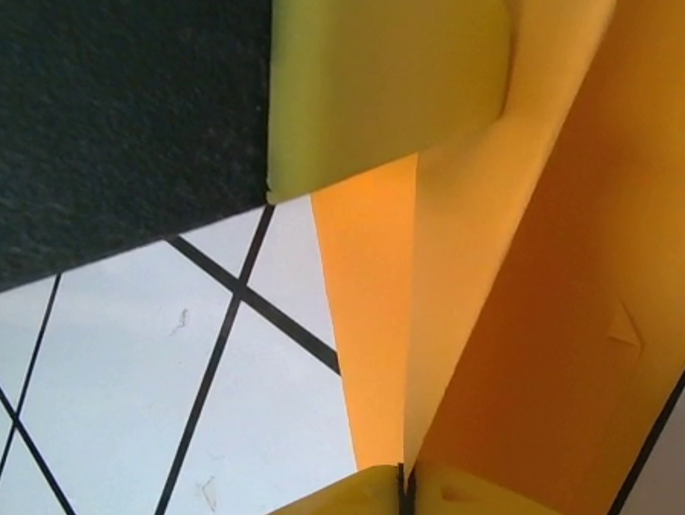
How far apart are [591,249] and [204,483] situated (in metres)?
0.115

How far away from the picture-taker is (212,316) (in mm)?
163

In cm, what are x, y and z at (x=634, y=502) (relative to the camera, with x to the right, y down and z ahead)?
(4.4, 3.7, 8.6)

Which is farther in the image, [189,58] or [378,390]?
[378,390]

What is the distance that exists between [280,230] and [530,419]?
0.254 feet

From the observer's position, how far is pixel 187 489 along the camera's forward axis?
6.34 inches

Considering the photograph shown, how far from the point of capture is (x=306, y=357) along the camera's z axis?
137 millimetres

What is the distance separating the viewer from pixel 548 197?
9.8cm

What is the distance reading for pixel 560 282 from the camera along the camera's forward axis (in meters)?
0.095

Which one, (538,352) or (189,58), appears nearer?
(189,58)

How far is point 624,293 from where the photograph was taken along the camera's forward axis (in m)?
0.089

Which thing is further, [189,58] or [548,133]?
[548,133]

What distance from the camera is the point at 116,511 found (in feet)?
0.602

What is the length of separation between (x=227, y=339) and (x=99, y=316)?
7.0 centimetres

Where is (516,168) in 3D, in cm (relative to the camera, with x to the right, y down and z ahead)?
(2.2, -1.1, 7.6)

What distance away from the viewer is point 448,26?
0.066 metres

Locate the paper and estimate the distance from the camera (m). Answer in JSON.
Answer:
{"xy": [640, 211], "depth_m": 0.089}
